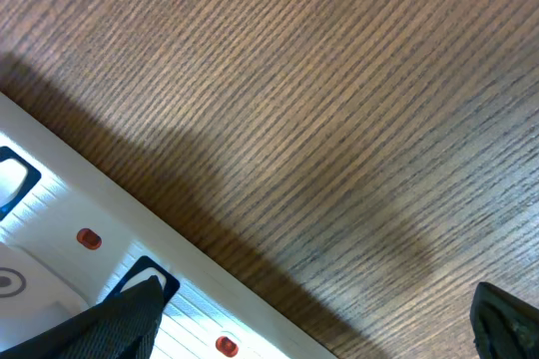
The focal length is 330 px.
Horizontally, the white power strip at (76, 200) is offset from the gripper to the left.
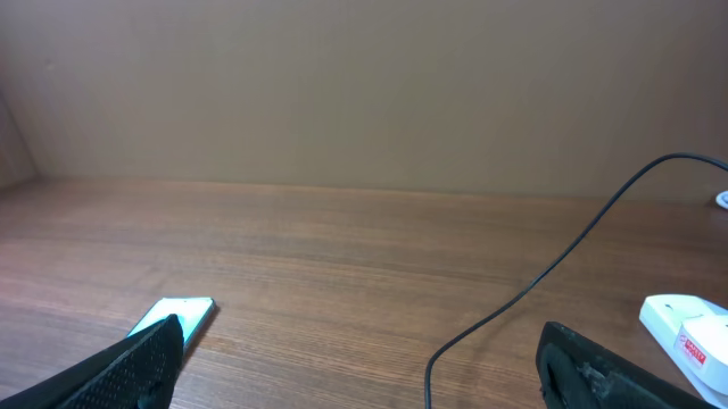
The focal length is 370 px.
Horizontally, the phone at (193, 310) is offset from the gripper to the left.
